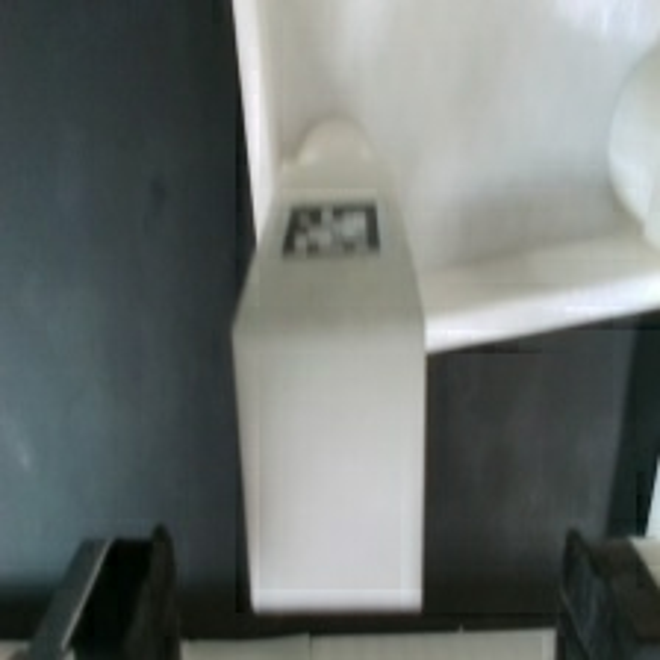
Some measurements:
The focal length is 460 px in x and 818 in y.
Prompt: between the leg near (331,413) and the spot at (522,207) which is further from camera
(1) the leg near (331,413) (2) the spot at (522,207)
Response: 2

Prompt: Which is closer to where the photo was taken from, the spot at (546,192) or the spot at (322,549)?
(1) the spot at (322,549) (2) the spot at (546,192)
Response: 1

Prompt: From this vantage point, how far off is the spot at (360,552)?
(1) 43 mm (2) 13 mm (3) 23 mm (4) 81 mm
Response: 4

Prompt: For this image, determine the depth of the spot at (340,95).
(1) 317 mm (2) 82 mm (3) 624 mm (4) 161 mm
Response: 4

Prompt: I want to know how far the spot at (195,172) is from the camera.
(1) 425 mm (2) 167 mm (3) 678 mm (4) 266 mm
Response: 2

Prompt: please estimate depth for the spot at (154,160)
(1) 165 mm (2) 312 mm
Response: 1

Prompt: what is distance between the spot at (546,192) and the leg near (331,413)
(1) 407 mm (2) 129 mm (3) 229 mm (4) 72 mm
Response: 2

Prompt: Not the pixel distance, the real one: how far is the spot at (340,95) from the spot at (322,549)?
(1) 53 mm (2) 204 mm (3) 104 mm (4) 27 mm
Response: 3

